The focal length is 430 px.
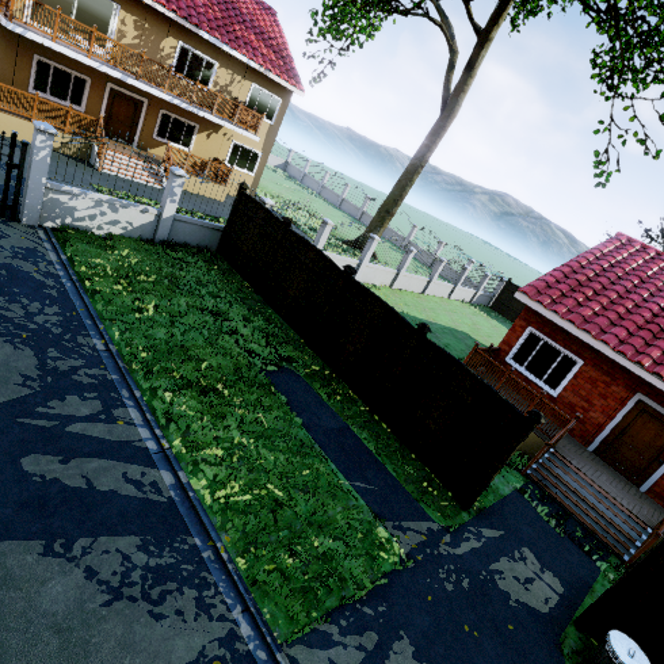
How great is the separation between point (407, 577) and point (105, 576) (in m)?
4.31

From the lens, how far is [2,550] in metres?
4.79

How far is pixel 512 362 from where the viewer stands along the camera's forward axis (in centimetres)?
1448

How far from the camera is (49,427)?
21.2 feet

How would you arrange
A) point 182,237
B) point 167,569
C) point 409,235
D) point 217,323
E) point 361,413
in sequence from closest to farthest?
1. point 167,569
2. point 361,413
3. point 217,323
4. point 182,237
5. point 409,235

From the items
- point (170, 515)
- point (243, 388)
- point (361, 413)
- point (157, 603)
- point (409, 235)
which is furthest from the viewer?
point (409, 235)

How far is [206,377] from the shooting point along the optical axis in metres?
8.89

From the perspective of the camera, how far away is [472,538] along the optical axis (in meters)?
8.15

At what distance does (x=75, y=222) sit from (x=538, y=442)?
1436 centimetres

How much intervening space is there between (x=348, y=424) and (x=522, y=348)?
7.66 metres

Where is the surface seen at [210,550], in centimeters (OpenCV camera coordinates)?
(-165, 299, 584)

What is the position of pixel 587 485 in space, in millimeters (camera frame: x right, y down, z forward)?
(6629, 4004, 10843)

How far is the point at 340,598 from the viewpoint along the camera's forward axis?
19.5 feet

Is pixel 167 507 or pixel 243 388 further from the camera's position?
pixel 243 388

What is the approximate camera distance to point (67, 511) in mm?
5474

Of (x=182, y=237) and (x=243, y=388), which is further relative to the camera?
(x=182, y=237)

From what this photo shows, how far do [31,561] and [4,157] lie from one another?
15242 mm

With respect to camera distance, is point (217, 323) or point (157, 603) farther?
point (217, 323)

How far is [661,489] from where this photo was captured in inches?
452

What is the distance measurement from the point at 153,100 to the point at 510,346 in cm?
1943

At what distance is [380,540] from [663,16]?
19.7 meters

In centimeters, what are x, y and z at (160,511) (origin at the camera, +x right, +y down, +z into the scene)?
(-238, 251, 604)

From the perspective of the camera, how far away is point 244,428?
8.16 meters
